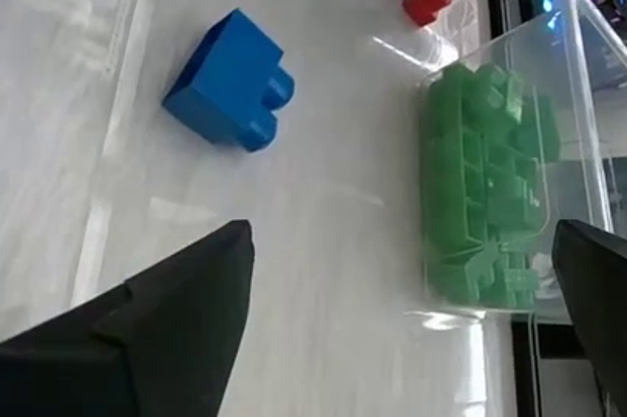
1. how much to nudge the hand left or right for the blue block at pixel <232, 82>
left by 0.075m
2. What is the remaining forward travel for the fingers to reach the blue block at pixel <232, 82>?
about 0.169m
